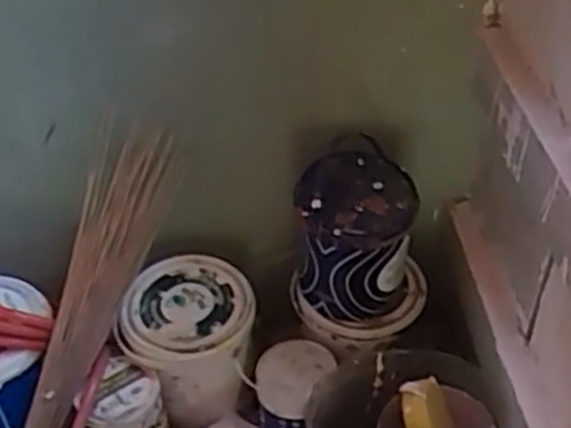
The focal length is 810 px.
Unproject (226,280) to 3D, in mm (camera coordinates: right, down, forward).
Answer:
(-79, 90, 1116)

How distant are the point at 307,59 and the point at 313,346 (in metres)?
0.402

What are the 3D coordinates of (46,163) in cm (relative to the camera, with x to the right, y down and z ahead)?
(-30.0, -6.4, 106.0)

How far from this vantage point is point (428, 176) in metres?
1.161

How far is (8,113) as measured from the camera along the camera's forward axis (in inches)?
40.95

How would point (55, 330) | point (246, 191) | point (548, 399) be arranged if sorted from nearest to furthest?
point (548, 399) → point (55, 330) → point (246, 191)

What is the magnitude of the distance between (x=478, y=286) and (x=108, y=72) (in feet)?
1.792

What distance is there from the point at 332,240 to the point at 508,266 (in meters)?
0.233

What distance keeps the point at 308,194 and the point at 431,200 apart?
286 millimetres

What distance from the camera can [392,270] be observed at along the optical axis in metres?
1.001

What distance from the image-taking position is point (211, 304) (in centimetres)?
109.3

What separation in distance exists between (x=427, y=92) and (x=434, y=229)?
223 mm

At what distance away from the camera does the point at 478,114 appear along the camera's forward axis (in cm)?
106.9

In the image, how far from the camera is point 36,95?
1.019 meters

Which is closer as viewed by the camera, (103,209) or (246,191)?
(103,209)

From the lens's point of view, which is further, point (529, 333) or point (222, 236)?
point (222, 236)

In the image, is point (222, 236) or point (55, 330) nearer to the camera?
point (55, 330)

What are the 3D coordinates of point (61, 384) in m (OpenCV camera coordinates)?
(-0.272, 0.208, 1.012)

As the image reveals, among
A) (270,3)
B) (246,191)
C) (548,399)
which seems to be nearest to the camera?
(548,399)

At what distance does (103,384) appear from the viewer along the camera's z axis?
1056 mm

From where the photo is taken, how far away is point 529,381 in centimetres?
91.3

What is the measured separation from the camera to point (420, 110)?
43.81 inches

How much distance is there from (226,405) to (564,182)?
608mm
